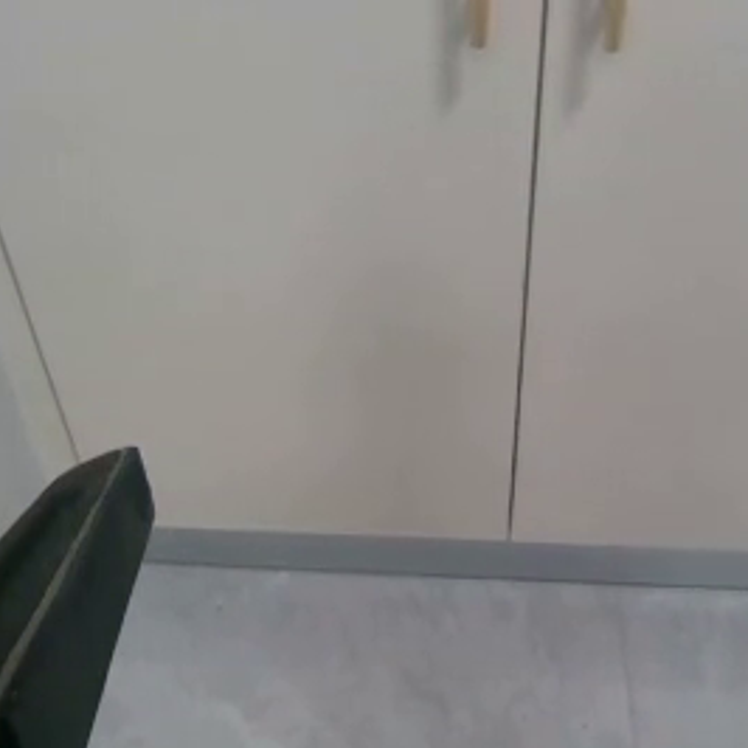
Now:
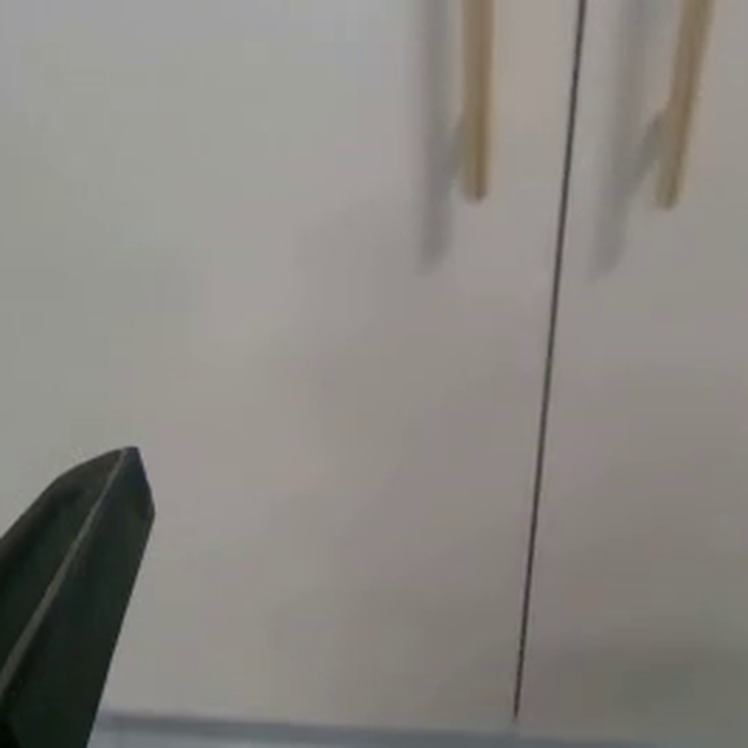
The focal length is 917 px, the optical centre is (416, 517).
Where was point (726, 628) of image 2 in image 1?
[673, 426]
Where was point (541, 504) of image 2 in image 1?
[527, 309]
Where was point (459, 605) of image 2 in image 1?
[465, 405]
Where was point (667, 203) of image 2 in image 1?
[614, 47]
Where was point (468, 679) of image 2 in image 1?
[471, 479]
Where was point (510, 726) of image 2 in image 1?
[505, 532]
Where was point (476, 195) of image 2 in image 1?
[479, 46]
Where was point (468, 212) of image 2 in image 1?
[472, 64]
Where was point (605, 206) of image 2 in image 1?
[568, 58]
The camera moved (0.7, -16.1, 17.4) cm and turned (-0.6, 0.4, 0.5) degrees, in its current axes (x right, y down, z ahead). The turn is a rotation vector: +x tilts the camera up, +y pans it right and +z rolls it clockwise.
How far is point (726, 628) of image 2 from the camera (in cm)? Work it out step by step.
Same point in image 1: (673, 426)
Lens distortion: small
Without the rotation = (673, 426) rotated by (0.6, -0.4, -0.5) degrees = (666, 414)
Parallax in y = 414 - 628 = -214 px
Pixels from centre = 414 - 517 = -103 px
Depth = (focal length × move down - pixels from centre × move ahead) / parallax = (917 × (-16.1) - (-103) × 17.4) / (-214) = (-14763.7 - (-1792.2)) / (-214) = -12971.5 / (-214) = 60.6 cm
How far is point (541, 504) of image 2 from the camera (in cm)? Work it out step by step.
Same point in image 1: (527, 309)
Lens distortion: small
Without the rotation = (527, 309) rotated by (0.6, -0.4, -0.5) degrees = (519, 298)
Parallax in y = 298 - 504 = -206 px
Pixels from centre = 298 - 517 = -219 px
Depth = (focal length × move down - pixels from centre × move ahead) / parallax = (917 × (-16.1) - (-219) × 17.4) / (-206) = (-14763.7 - (-3810.6)) / (-206) = -10953.1 / (-206) = 53.2 cm
